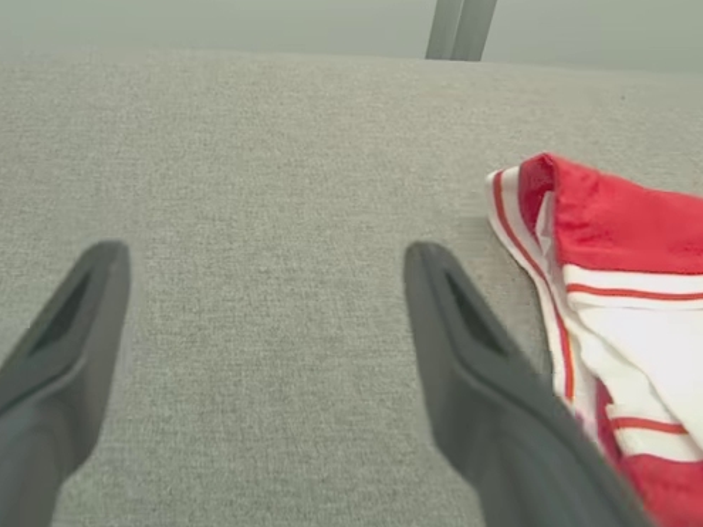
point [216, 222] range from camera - 12.2 inches.
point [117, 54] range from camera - 18.5 inches.
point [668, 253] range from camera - 12.4 inches.
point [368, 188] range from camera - 13.9 inches.
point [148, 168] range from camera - 13.3 inches.
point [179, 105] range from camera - 15.9 inches.
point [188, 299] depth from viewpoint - 10.6 inches.
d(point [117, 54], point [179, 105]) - 4.2 inches.
